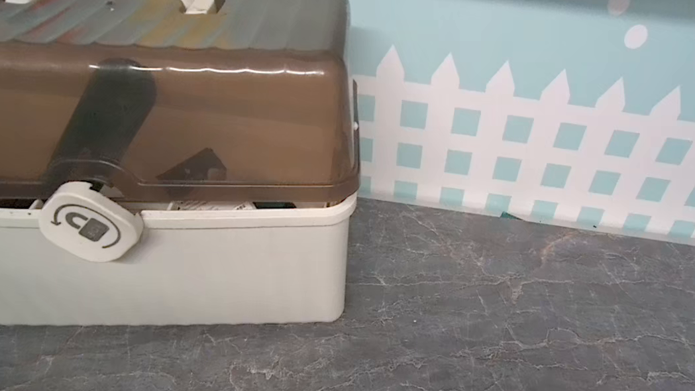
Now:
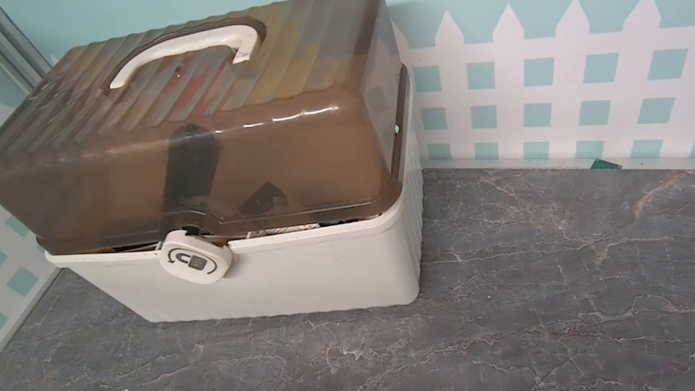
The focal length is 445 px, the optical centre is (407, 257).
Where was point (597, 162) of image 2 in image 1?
[504, 214]
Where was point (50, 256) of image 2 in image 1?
out of view
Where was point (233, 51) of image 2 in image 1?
[184, 4]
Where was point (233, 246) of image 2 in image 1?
[147, 216]
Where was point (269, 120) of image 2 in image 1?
[240, 70]
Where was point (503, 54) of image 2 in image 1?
[438, 98]
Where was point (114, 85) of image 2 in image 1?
[13, 0]
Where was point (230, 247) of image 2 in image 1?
[142, 217]
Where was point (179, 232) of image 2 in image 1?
[81, 184]
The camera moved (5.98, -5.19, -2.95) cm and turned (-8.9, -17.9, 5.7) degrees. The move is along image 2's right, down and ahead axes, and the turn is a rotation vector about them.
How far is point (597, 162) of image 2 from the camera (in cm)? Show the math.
Match in image 1: (504, 214)
Lens distortion: small
With the camera's turn undone = (504, 214) rotated by (8.9, 17.9, -5.7) degrees = (662, 113)
Parallax in x = 662 - 597 = 65 px
Pixels from centre = 662 - 407 = 255 px
Depth = (focal length * move right - pixels from centre * move ahead) / parallax = (445 * 5.98 - 255 * (-2.95)) / 65 = (2661.1 - (-752.25)) / 65 = 3413.35 / 65 = 52.5 cm
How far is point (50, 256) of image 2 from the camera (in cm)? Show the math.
Match in image 1: out of view, so can't triangulate
Depth ≈ 38.9 cm
